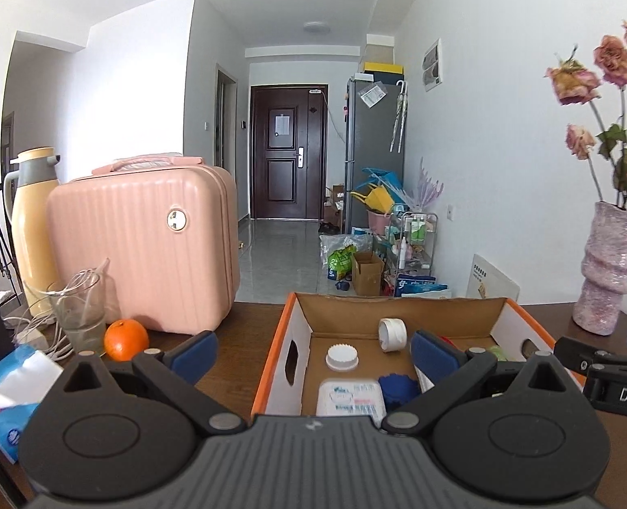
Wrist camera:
Q: dist the white labelled tub at [351, 398] to the blue ridged cap at [398, 388] in cm?
A: 7.4 centimetres
Q: How far is the white ridged lid at [342, 357] from me, looking through this camera in cm?
A: 35.3 centimetres
Q: what depth is point [408, 331] at
[cm]
A: 41.1 centimetres
Q: camera-to-white tape roll at [392, 335] minus camera-to-blue ridged cap at [398, 388] in cm?
A: 7.2 centimetres
Q: Estimate depth: point [127, 61]. [cm]
A: 203.2 centimetres
Q: In terms of distance to the camera, which is greater: the pink suitcase at [142, 252] or the white labelled tub at [351, 398]?
A: The pink suitcase
